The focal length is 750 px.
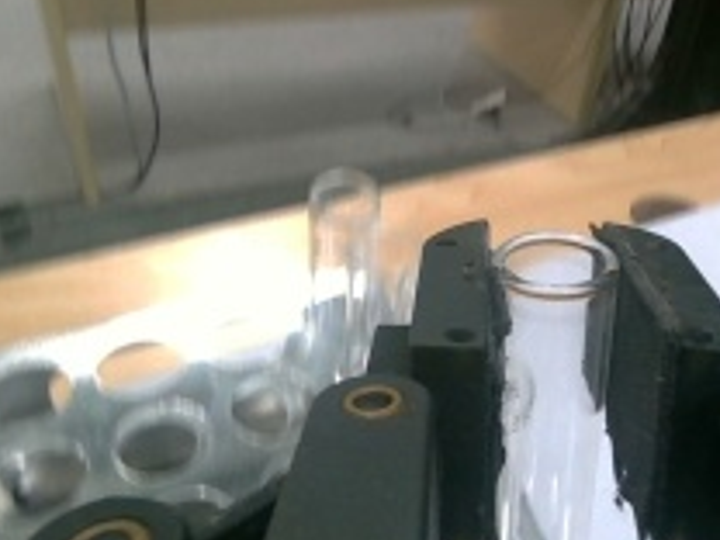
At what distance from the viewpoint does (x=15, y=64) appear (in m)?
2.048

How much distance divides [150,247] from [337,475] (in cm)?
31.5

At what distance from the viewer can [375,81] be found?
2.069m

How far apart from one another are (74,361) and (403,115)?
70.77 inches

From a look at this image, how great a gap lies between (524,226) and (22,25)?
7.298 feet

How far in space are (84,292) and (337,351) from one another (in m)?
0.200

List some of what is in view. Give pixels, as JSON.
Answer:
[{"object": "clear glass tube", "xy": [555, 382]}]

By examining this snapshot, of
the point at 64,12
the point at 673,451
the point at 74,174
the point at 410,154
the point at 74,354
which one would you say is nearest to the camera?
the point at 673,451

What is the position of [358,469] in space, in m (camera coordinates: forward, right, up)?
(0.064, 0.000, -0.017)

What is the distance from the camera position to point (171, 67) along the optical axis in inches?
81.41

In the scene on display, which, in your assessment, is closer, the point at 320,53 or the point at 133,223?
the point at 133,223

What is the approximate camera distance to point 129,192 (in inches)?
62.99

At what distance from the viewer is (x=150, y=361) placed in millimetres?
180

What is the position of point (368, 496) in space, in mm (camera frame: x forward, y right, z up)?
(61, 1, -18)

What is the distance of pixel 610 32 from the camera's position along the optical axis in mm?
1724

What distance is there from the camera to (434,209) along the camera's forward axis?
15.56 inches

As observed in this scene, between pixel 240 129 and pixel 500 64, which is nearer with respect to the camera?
pixel 240 129

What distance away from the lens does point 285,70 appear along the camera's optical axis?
2.093 meters
